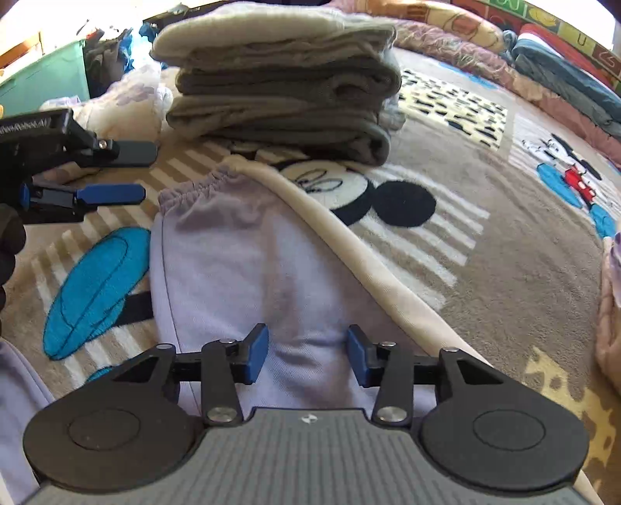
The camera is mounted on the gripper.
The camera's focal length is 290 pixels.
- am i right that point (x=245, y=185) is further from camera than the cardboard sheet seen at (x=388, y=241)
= Cardboard sheet not found
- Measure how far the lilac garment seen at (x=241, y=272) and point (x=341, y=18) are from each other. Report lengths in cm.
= 24.1
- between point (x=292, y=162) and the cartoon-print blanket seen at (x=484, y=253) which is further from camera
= point (x=292, y=162)
